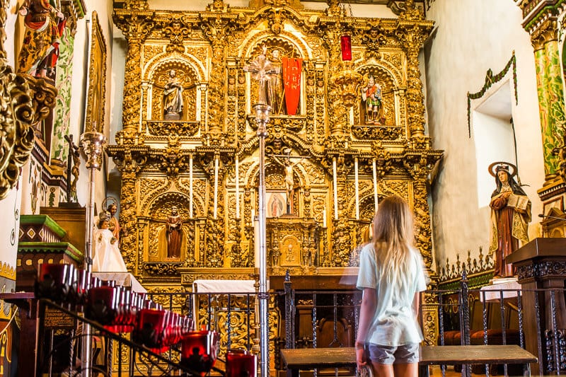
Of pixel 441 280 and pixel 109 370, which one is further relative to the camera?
pixel 441 280

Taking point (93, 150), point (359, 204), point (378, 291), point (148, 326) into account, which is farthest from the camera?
point (359, 204)

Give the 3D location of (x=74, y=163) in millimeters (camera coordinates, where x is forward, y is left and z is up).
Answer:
(9852, 3254, 387)

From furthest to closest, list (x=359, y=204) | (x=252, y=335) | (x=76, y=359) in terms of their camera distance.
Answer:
(x=359, y=204), (x=252, y=335), (x=76, y=359)

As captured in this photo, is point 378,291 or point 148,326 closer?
point 148,326

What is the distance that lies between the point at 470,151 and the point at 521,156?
2.02 meters

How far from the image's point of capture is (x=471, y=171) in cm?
1214

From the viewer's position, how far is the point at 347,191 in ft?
42.5

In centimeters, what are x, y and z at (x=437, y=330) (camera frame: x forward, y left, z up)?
(1223, -300, -276)

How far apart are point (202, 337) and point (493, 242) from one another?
325 inches

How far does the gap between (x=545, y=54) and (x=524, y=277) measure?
508cm

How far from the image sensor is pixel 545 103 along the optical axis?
369 inches

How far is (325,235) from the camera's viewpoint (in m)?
12.6

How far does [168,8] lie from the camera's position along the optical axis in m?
14.2

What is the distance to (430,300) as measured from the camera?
1223 cm

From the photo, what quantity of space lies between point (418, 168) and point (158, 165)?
5362 millimetres

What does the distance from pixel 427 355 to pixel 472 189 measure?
854 centimetres

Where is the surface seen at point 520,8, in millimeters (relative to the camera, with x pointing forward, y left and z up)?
(10312, -3881, 2938)

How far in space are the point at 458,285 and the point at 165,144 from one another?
253 inches

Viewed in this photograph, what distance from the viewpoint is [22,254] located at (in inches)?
215

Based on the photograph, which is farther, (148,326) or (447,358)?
(447,358)

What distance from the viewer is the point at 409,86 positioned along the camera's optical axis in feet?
45.0

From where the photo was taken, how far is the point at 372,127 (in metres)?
13.3
